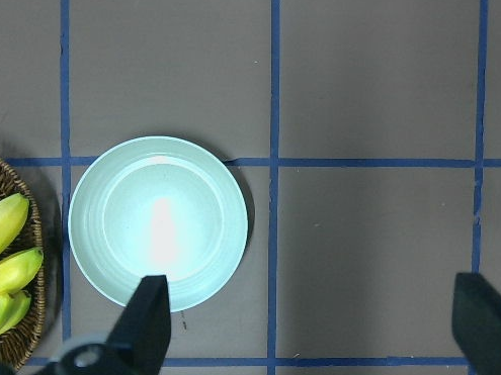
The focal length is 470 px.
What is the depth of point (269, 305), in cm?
54.8
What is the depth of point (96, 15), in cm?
52.8
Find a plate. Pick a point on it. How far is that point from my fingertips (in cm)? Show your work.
Where the fingertips would meet: at (310, 285), depth ~ 15.9 cm
Plate: at (159, 206), depth ~ 53.5 cm
Forward = object depth - fingertip depth = 53.5 - 15.9 = 37.6 cm
Right of the fingertips ~ -14.4 cm
Down from the fingertips ~ 0.3 cm
Total distance = sqrt(forward**2 + right**2 + down**2) = sqrt(37.6**2 + (-14.4)**2 + 0.3**2) = 40.3 cm
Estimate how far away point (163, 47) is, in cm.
53.2
